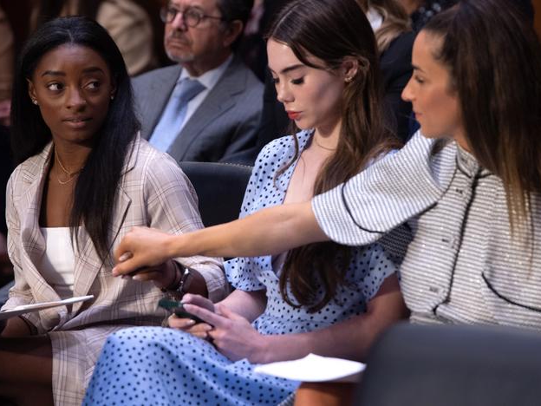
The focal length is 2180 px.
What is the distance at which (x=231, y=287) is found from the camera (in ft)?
15.9

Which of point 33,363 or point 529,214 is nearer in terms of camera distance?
point 529,214

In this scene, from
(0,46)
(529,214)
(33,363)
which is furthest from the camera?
(0,46)

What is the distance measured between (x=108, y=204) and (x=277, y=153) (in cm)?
38

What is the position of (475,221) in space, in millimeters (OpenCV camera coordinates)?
(354, 32, 3763)

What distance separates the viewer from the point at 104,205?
468 centimetres

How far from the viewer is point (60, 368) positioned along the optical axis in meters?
4.38

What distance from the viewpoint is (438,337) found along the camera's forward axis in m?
2.46

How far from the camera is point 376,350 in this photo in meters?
2.48

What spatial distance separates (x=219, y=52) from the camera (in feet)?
24.8

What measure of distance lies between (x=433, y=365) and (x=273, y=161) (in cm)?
229

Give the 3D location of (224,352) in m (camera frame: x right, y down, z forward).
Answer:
(-0.09, 0.28, 4.15)

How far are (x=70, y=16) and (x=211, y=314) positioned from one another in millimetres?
1210

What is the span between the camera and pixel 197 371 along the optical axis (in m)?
3.98

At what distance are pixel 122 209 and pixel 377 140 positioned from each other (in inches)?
25.3

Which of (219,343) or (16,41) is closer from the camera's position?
(219,343)

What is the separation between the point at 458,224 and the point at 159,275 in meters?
0.70

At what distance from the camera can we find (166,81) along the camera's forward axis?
7649 millimetres

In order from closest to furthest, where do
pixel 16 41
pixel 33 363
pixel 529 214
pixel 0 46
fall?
pixel 529 214
pixel 33 363
pixel 0 46
pixel 16 41

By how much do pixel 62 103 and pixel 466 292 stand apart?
1341mm

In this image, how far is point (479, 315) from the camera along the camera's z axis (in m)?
3.71

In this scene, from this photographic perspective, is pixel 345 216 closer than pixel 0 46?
Yes

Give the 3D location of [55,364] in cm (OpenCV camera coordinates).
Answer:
(-43, 32, 438)
